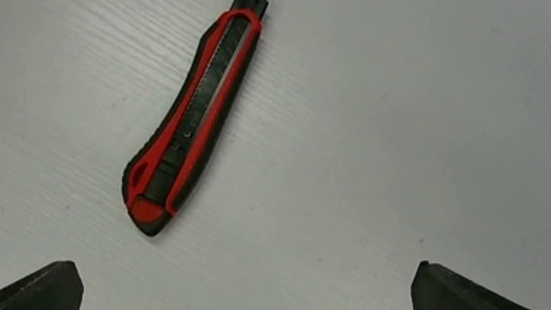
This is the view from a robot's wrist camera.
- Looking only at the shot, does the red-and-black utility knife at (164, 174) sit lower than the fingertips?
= no
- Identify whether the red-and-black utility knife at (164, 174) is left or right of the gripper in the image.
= left
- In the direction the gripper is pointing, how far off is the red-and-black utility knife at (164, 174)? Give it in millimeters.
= 138
